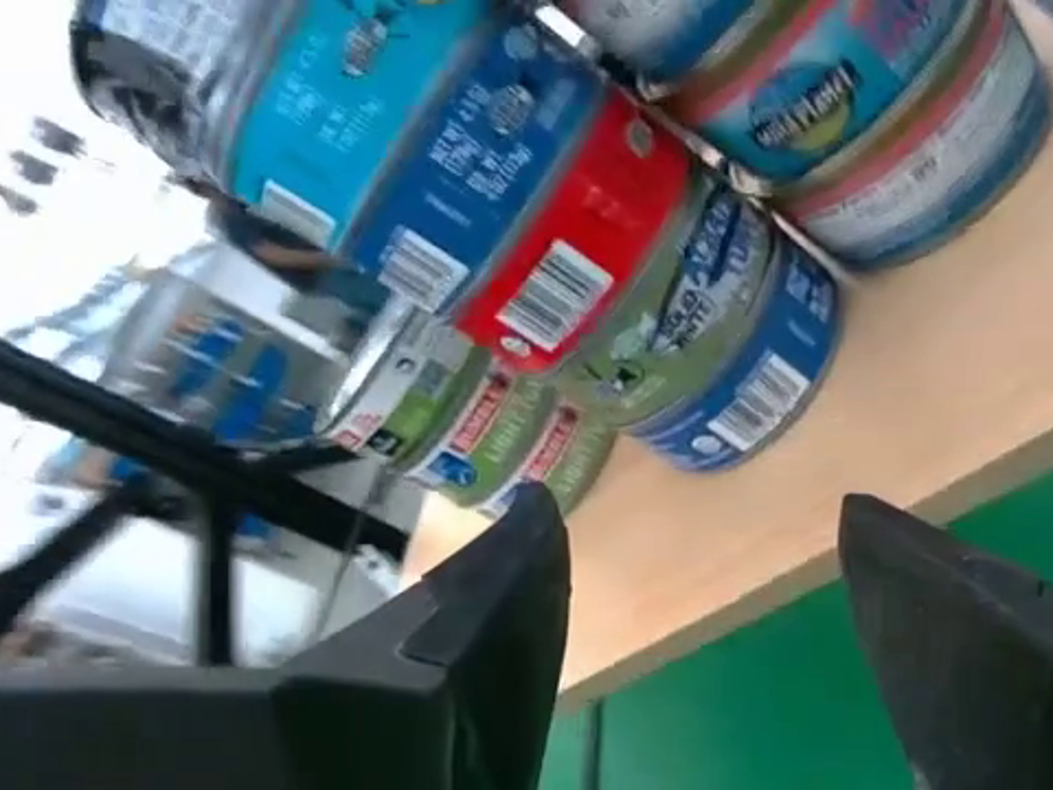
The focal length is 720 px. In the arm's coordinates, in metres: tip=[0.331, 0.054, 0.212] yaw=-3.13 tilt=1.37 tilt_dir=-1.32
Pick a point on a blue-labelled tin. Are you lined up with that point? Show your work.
Blue-labelled tin: at (496, 134)
Spot straight below the gripper: (967, 684)
Offset right in the picture ≈ -0.007 m
Offset up in the picture ≈ 0.094 m
Picture right, in the arm's axes = (cos(yaw), sin(yaw)) = (cos(-3.13), sin(-3.13)) = (-1.000, -0.012)
Picture up, in the arm's axes = (-sin(yaw), cos(yaw)) = (0.012, -1.000)
Move = offset right * picture right + offset up * picture up = -0.007 * (-1.000, -0.012) + 0.094 * (0.012, -1.000) = (0.008, -0.094) m
New position = tip + move = (0.331, 0.054) + (0.008, -0.094) = (0.339, -0.040) m
Distance to move = sqrt(0.008^2 + (-0.094)^2) = 0.094 m
Lined up (within 0.02 m)? 0.094 >= 0.02, so no
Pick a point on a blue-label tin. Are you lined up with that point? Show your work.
Blue-label tin: at (371, 53)
Spot straight below the gripper: (967, 684)
Offset right in the picture ≈ -0.010 m
Offset up in the picture ≈ 0.094 m
Picture right, in the arm's axes = (cos(yaw), sin(yaw)) = (cos(-3.13), sin(-3.13)) = (-1.000, -0.012)
Picture up, in the arm's axes = (-sin(yaw), cos(yaw)) = (0.012, -1.000)
Move = offset right * picture right + offset up * picture up = -0.010 * (-1.000, -0.012) + 0.094 * (0.012, -1.000) = (0.011, -0.094) m
New position = tip + move = (0.331, 0.054) + (0.011, -0.094) = (0.342, -0.040) m
Distance to move = sqrt(0.011^2 + (-0.094)^2) = 0.095 m
Lined up (within 0.02 m)? 0.095 >= 0.02, so no
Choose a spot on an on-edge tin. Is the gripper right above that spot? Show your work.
On-edge tin: at (678, 325)
Spot straight below the gripper: (967, 684)
Offset right in the picture ≈ -0.016 m
Offset up in the picture ≈ 0.090 m
Picture right, in the arm's axes = (cos(yaw), sin(yaw)) = (cos(-3.13), sin(-3.13)) = (-1.000, -0.012)
Picture up, in the arm's axes = (-sin(yaw), cos(yaw)) = (0.012, -1.000)
Move = offset right * picture right + offset up * picture up = -0.016 * (-1.000, -0.012) + 0.090 * (0.012, -1.000) = (0.017, -0.090) m
New position = tip + move = (0.331, 0.054) + (0.017, -0.090) = (0.348, -0.036) m
Distance to move = sqrt(0.017^2 + (-0.090)^2) = 0.092 m
Lined up (within 0.02 m)? 0.092 >= 0.02, so no
